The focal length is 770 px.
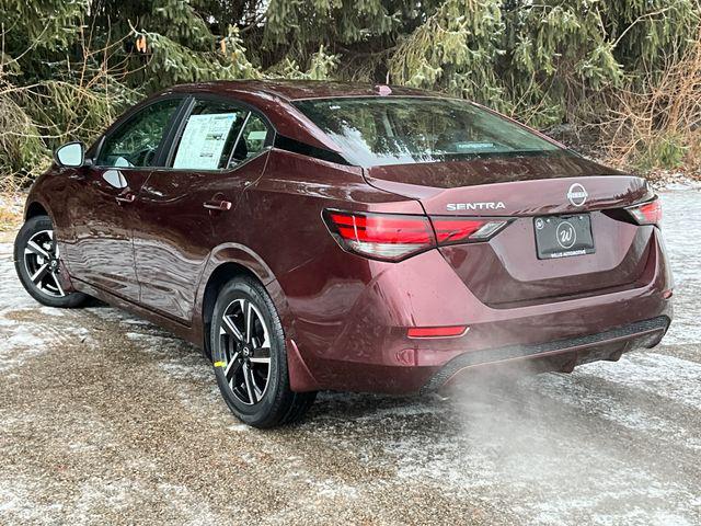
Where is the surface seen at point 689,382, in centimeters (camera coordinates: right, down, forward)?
(173, 61, 395)

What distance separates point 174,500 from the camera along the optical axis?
2779mm

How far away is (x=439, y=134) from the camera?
3539 millimetres

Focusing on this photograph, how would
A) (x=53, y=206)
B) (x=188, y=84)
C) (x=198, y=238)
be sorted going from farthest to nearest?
(x=53, y=206) > (x=188, y=84) > (x=198, y=238)

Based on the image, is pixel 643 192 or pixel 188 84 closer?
pixel 643 192

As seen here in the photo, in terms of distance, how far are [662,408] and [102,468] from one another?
8.19ft

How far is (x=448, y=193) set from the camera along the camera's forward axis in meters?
2.80

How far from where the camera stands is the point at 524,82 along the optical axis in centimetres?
1251

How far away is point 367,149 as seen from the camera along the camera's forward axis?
3170mm

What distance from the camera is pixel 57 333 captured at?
485cm

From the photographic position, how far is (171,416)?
3549 mm

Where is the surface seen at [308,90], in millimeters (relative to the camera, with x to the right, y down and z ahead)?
(-207, -847, 3803)

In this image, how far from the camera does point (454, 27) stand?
10609 millimetres

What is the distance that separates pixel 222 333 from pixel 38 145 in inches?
298

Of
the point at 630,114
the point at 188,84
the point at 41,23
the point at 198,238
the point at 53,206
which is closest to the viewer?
the point at 198,238

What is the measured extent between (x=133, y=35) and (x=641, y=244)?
8683mm

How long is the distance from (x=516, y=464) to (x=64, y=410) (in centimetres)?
209

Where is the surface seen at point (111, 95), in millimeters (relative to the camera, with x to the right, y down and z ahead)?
(-3225, -2251, 10438)

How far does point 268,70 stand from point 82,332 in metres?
7.25

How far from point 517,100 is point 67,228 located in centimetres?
924

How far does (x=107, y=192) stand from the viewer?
14.4 feet

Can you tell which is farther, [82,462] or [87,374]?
[87,374]

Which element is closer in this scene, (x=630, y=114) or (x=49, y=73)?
(x=49, y=73)
